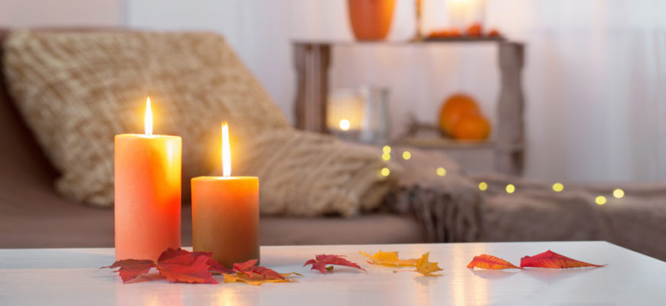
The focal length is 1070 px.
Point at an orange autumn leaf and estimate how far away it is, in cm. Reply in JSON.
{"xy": [553, 262], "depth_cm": 121.1}
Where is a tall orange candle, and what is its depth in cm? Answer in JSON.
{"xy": [148, 193], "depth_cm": 119.5}
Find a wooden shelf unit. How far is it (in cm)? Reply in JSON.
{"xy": [506, 99], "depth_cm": 273.5}
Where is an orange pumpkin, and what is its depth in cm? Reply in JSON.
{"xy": [456, 111], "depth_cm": 292.9}
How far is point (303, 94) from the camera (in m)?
2.721
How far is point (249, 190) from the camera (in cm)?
119.4
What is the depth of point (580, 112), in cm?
308.6
